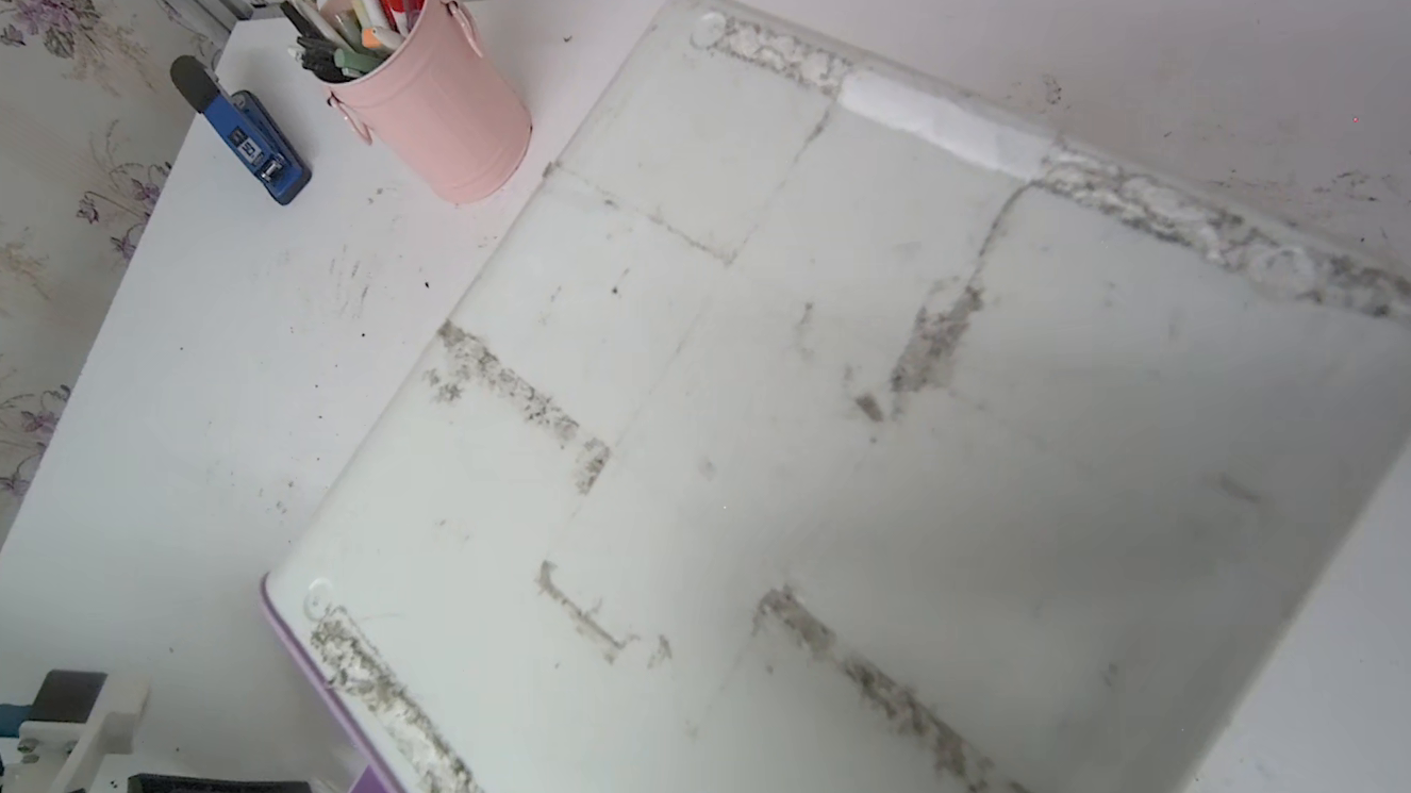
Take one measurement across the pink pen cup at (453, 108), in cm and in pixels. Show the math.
Actual span ≈ 10.6 cm
Edge pixels: (394, 54), (517, 167)
Apparent span = √((517 − 394)² + (167 − 54)²) = 167 px
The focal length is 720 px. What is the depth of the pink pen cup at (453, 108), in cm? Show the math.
Distance from the camera = focal length × actual span / apparent span = 720 × 10.6 / 167 = 45.7 cm
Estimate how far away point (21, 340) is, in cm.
63.8
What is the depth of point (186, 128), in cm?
73.2
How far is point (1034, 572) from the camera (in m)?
0.124
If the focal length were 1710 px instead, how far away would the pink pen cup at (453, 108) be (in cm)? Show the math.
Distance from the camera = focal length × actual span / apparent span = 1710 × 10.6 / 167 = 108.5 cm
